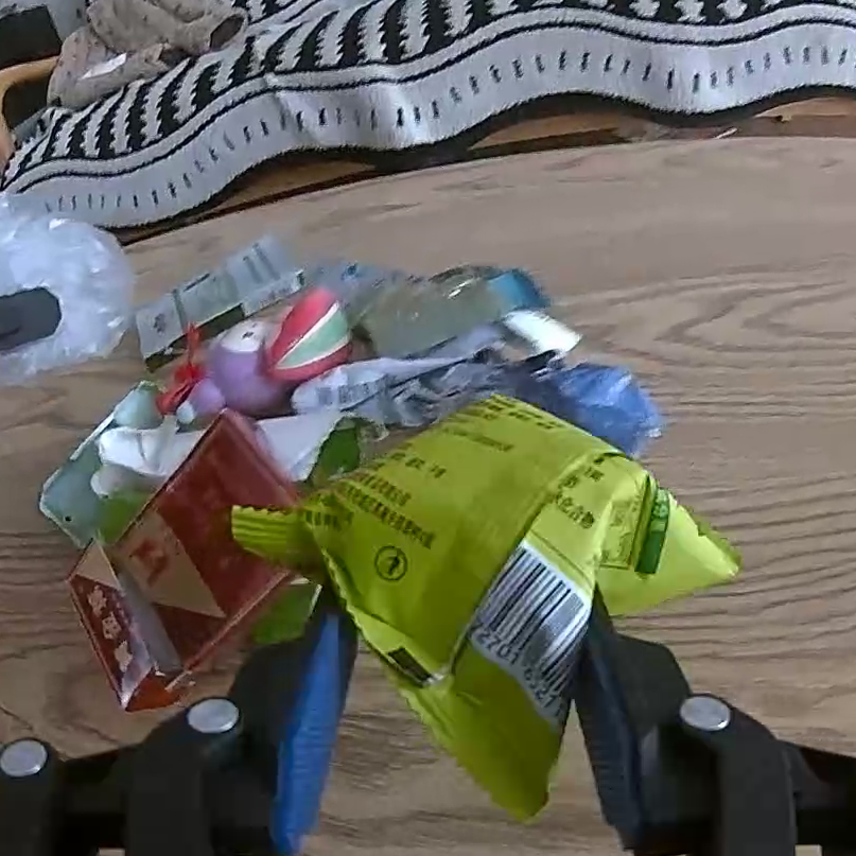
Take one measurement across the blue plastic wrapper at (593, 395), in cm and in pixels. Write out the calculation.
Actual span ≈ 4.8 cm
Edge pixels: (529, 363), (661, 429)
Span in the image = √((661 - 529)² + (429 - 363)²) = 148 px
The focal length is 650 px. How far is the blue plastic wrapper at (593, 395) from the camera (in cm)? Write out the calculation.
Distance from the camera = focal length · actual span / span in the image = 650 · 4.8 / 148 = 21.1 cm
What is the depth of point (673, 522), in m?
0.118
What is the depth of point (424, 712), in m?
0.101
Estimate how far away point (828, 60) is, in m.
0.711
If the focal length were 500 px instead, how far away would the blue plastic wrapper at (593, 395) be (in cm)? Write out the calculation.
Distance from the camera = focal length · actual span / span in the image = 500 · 4.8 / 148 = 16.2 cm
